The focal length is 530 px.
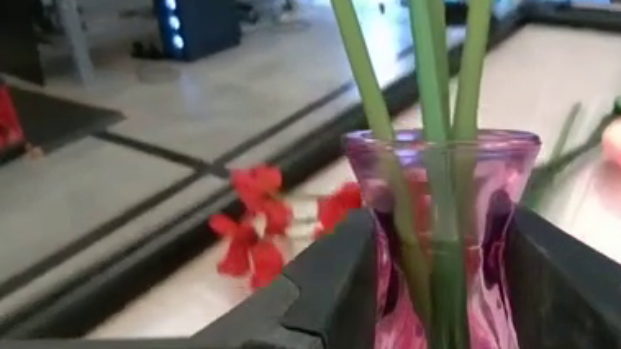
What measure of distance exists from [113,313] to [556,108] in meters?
0.342

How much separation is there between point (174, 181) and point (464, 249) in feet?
6.463

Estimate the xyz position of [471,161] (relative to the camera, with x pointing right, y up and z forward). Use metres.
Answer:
(0.028, 0.002, 0.089)

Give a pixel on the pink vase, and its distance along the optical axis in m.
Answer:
[439, 284], 0.092 m

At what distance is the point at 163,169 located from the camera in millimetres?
2081

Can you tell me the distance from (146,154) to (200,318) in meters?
2.046

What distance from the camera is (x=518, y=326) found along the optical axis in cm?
9.1

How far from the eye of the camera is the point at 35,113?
8.679 feet

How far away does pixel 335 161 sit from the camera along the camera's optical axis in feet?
1.189

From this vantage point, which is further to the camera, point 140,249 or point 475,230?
point 140,249

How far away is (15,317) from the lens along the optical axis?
0.799 ft

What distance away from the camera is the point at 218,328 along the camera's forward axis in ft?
0.209

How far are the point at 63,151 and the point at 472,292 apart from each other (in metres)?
2.430

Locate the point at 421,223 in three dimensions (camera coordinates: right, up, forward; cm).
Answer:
(1.9, -0.8, 9.1)

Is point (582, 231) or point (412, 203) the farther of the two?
point (582, 231)

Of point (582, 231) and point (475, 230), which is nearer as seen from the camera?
point (475, 230)

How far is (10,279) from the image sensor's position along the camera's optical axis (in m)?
1.612

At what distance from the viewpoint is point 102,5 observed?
9.841ft
